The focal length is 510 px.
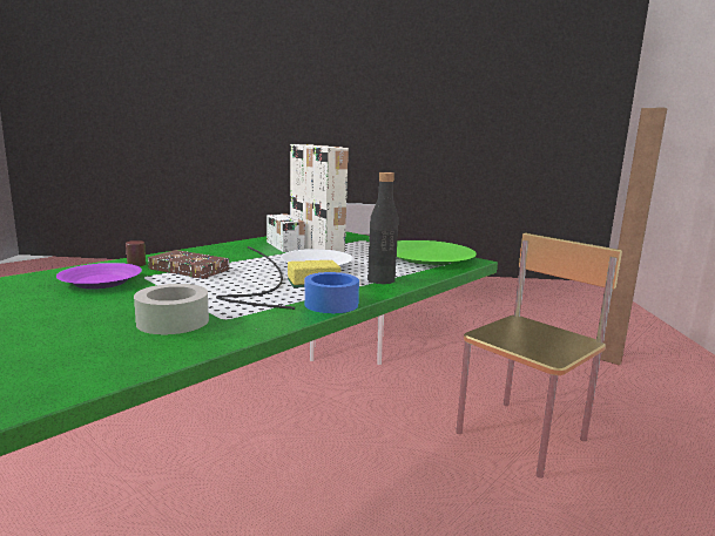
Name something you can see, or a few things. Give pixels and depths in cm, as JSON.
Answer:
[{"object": "box", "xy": [188, 264], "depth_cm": 108.1}, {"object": "cylinder", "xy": [135, 252], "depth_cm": 113.9}, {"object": "plate", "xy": [432, 252], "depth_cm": 138.0}]

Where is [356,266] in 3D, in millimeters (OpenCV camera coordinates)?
(-4, -3, 1221)

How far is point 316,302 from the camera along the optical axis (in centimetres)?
90.1

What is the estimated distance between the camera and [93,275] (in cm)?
105.6

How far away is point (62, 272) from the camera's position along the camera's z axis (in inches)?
39.93

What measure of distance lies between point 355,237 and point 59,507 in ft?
4.448

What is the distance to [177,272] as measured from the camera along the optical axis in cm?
109.8

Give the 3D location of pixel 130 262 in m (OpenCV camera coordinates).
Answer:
(-0.509, -0.013, 1.144)

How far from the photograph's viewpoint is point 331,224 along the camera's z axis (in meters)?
1.278

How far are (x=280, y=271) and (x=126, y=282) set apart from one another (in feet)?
1.031

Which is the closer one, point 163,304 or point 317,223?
point 163,304

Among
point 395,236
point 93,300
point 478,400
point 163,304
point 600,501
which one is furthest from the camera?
point 478,400

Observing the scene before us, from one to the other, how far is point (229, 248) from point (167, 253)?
224 mm

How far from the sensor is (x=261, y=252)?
130.2 cm

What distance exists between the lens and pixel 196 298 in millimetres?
803

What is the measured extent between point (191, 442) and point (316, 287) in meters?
1.521

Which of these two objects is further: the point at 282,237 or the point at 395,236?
the point at 282,237

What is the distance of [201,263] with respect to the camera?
1.091 m
